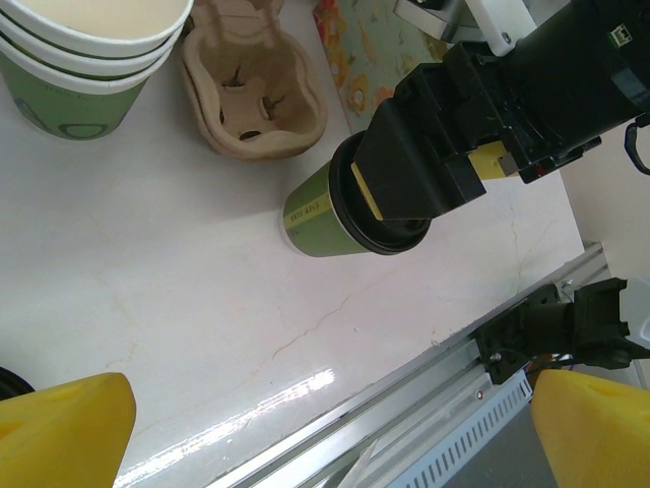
Question: In a straight line, how far is the black lid near (387, 238) from the fingertips?
Answer: Estimated at 7.0 inches.

